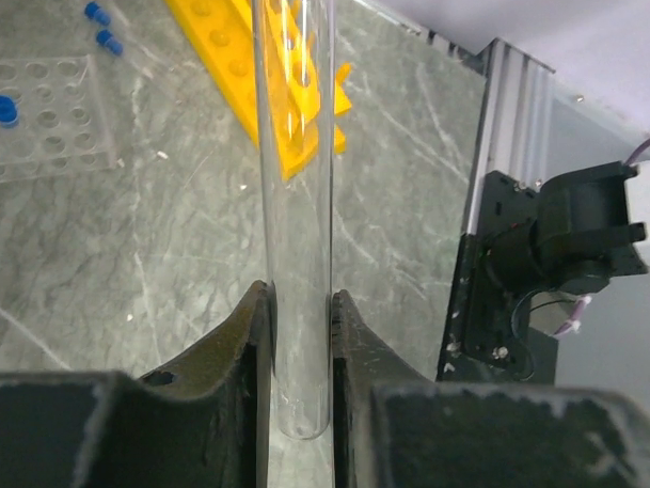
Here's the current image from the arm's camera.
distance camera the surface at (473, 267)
440 millimetres
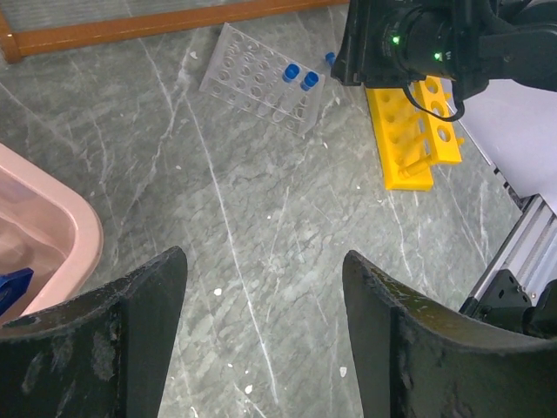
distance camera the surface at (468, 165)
589 millimetres
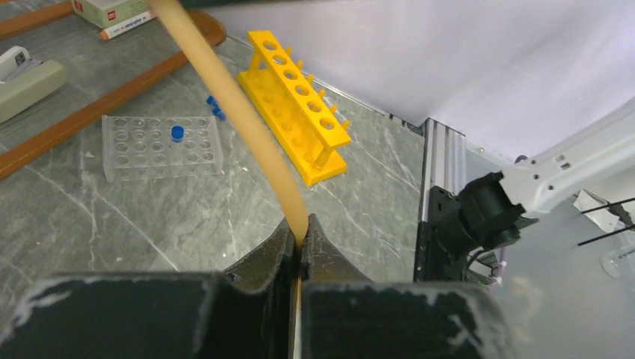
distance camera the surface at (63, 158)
374 millimetres
